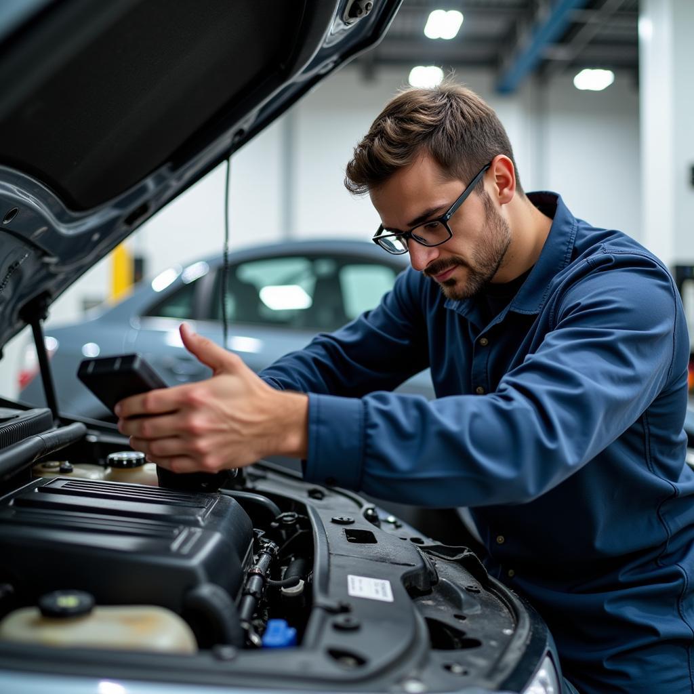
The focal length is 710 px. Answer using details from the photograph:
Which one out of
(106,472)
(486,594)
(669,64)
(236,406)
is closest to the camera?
(236,406)

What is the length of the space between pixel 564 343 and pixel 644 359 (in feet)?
0.45

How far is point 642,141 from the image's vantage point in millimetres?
6293

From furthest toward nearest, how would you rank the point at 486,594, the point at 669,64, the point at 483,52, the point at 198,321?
the point at 483,52 > the point at 669,64 > the point at 198,321 > the point at 486,594

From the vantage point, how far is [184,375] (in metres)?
2.71

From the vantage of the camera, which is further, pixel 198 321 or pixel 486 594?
pixel 198 321

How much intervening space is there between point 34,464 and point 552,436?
100cm

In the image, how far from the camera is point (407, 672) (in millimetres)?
772

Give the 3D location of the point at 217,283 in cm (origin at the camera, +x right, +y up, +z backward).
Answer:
(-56, 27, -307)

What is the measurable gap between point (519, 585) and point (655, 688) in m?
0.26

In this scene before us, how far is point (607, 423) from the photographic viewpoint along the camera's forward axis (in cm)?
99

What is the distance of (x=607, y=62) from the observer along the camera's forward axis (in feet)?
29.8

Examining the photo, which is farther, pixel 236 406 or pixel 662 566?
pixel 662 566

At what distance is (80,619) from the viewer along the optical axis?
0.79 meters

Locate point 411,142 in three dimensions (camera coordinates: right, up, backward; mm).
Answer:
(120, 379, -1319)

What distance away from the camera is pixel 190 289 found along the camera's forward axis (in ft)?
10.1

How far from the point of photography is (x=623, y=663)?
3.81 ft

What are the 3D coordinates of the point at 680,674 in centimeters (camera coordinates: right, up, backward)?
(54, -53, -115)

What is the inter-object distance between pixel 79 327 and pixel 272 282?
2.77 feet

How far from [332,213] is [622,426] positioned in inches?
316

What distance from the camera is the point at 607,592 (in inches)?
47.6

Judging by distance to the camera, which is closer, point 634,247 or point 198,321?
point 634,247

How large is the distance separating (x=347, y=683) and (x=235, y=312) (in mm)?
2480
